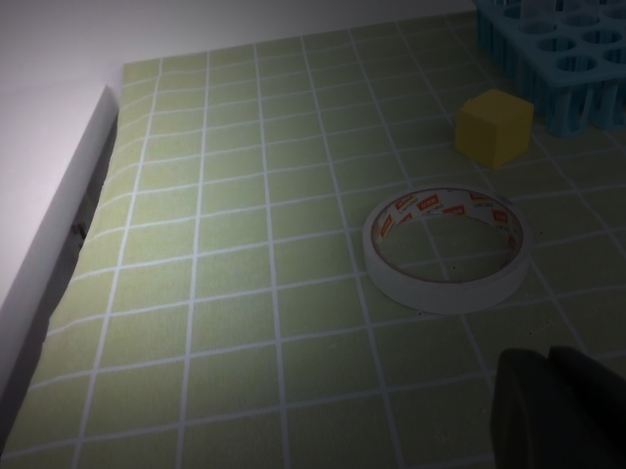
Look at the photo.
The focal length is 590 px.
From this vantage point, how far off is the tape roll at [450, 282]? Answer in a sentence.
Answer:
From where the picture was taken, the tape roll at [450, 282] is about 12.5 in away.
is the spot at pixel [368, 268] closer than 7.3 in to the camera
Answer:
no
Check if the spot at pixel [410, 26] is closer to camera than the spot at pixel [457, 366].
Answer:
no
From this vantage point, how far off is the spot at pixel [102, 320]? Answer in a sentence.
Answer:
The distance from the camera to the spot at pixel [102, 320] is 14.0 in.
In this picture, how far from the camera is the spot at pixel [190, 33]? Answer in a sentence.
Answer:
Seen from the camera, the spot at pixel [190, 33] lies at a depth of 25.7 in.
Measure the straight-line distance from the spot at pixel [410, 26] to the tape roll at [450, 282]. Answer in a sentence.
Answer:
Taking depth into account, the spot at pixel [410, 26] and the tape roll at [450, 282] are 16.4 in apart.
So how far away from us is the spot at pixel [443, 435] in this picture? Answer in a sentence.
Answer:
The camera is separated from the spot at pixel [443, 435] by 10.7 in.
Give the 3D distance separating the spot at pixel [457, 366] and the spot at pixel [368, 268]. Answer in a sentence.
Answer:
The distance separating the spot at pixel [457, 366] and the spot at pixel [368, 268] is roughly 3.2 in.
